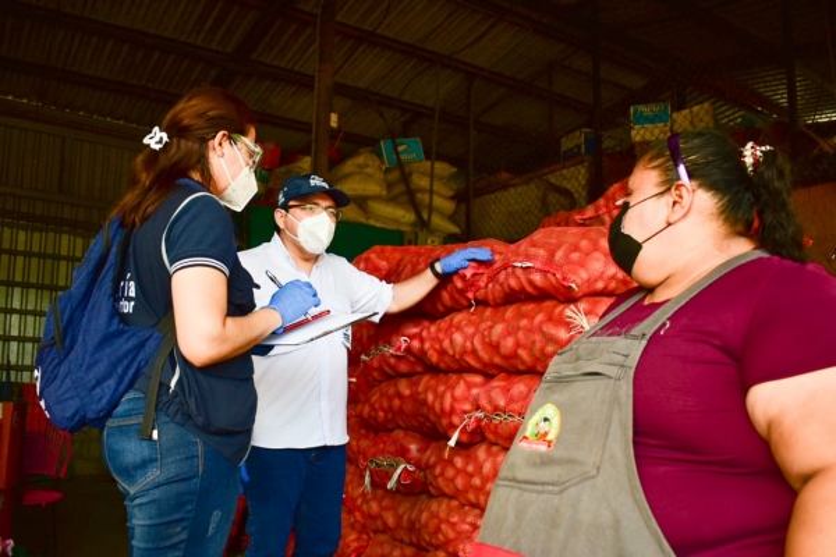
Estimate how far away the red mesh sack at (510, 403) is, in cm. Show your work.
Endpoints: (537, 374), (504, 447)
Actual size ~ 25.3 cm
Size in the image = sqrt((537 - 504)**2 + (447 - 374)**2) = 80 px
Focal length ~ 690 px
Distance = focal length * actual size / size in the image = 690 * 25.3 / 80 = 218.2 cm
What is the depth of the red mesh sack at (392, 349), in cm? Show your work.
Endpoints: (353, 360), (423, 360)
Actual size ~ 27.8 cm
Size in the image = 423 - 353 = 70 px
Distance = focal length * actual size / size in the image = 690 * 27.8 / 70 = 274.0 cm
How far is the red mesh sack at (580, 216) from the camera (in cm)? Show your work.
Endpoints: (539, 227), (627, 183)
Actual size ~ 37.1 cm
Size in the image = sqrt((627 - 539)**2 + (227 - 183)**2) = 98 px
Distance = focal length * actual size / size in the image = 690 * 37.1 / 98 = 261.2 cm
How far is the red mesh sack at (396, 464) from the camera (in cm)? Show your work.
Endpoints: (360, 461), (423, 461)
Actual size ~ 24.1 cm
Size in the image = 423 - 360 = 63 px
Distance = focal length * actual size / size in the image = 690 * 24.1 / 63 = 264.0 cm
